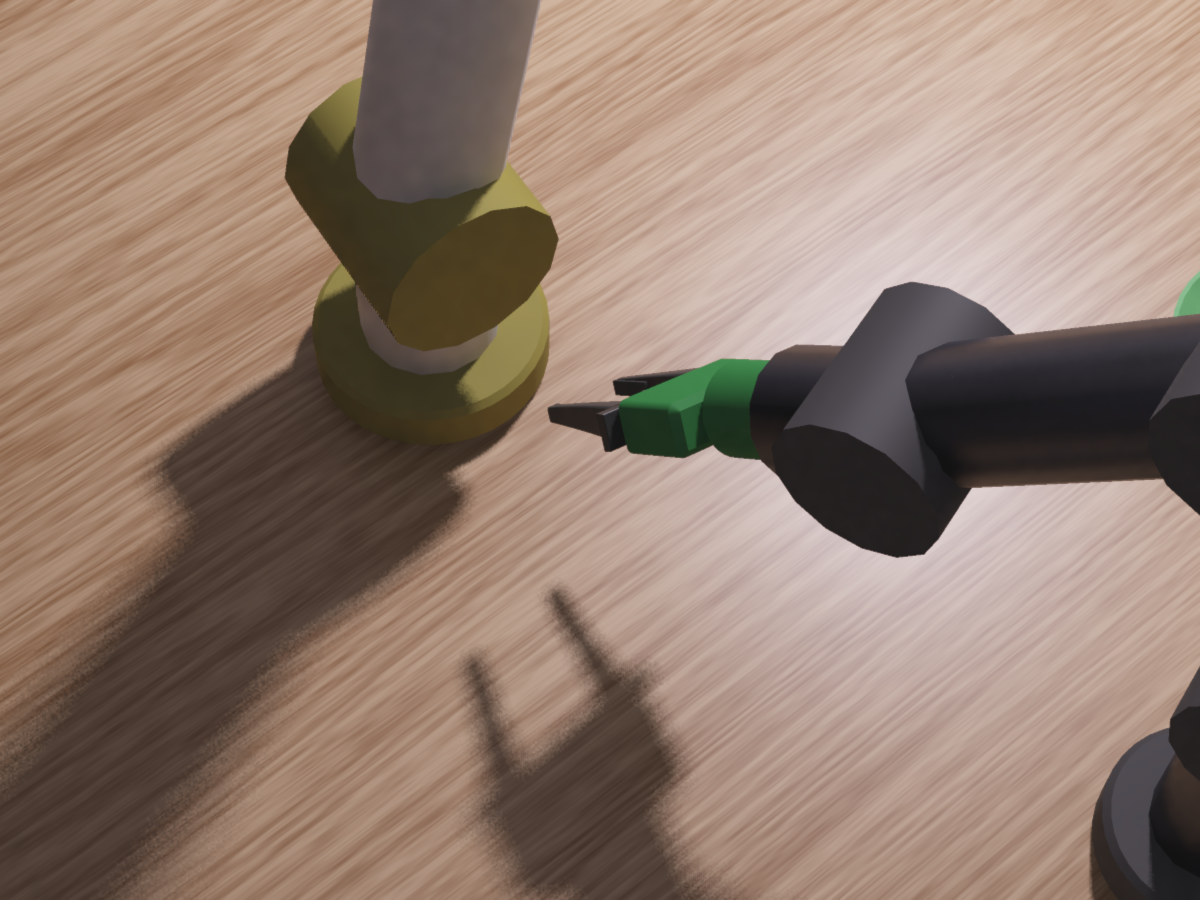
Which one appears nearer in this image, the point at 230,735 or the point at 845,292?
the point at 230,735

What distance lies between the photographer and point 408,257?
1167 mm

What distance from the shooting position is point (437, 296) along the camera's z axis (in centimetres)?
120.2

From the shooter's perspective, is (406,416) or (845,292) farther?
(845,292)

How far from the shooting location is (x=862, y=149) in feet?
4.744

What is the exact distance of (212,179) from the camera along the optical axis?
4.676 ft

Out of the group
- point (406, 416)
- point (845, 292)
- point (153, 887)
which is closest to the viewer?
point (153, 887)

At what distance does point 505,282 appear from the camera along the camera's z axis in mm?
1230

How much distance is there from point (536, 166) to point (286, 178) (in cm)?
23.7

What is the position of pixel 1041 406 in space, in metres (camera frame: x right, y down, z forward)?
(0.187, -0.018, 0.924)

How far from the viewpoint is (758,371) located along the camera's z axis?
1.081 m

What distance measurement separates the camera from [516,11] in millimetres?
1083

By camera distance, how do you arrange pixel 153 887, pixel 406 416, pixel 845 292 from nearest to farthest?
pixel 153 887 → pixel 406 416 → pixel 845 292

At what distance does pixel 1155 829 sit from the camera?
1.153 meters

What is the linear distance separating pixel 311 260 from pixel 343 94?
0.200m

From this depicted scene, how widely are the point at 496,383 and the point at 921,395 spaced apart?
38.5 cm

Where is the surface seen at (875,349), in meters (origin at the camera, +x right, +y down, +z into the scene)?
(0.126, -0.046, 1.002)

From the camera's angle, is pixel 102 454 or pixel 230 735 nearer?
pixel 230 735

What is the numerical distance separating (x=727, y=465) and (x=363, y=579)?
22.8 centimetres

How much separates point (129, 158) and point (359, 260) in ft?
1.008

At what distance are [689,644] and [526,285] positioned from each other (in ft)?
0.739

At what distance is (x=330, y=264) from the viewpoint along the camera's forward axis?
1.390m

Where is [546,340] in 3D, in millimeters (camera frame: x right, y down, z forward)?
(-32, -66, 1324)
